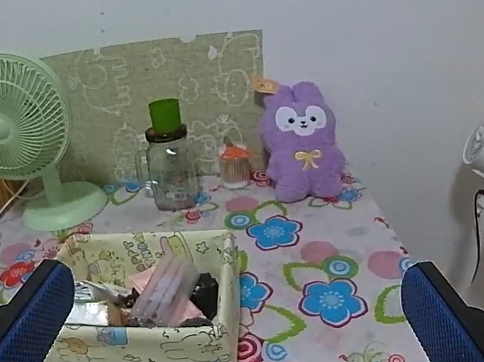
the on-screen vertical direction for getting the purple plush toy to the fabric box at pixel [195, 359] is down
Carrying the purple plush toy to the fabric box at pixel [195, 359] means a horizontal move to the left in the frame.
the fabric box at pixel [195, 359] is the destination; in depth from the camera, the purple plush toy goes closer
